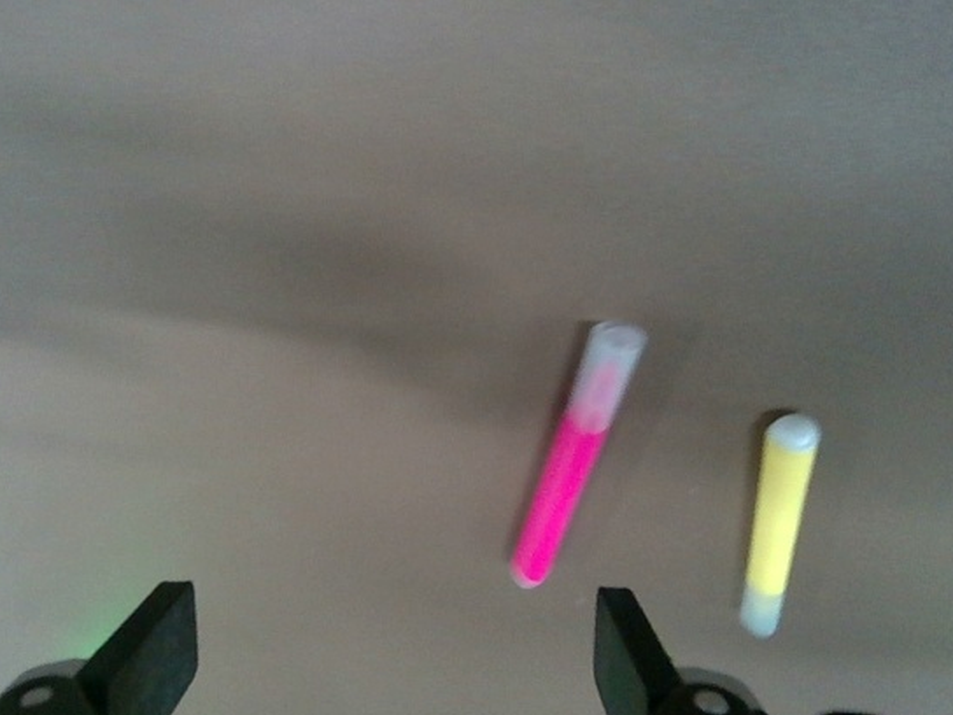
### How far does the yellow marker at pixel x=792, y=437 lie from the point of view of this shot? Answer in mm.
225

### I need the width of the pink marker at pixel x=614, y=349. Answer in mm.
16

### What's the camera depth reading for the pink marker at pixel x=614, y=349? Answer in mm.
207

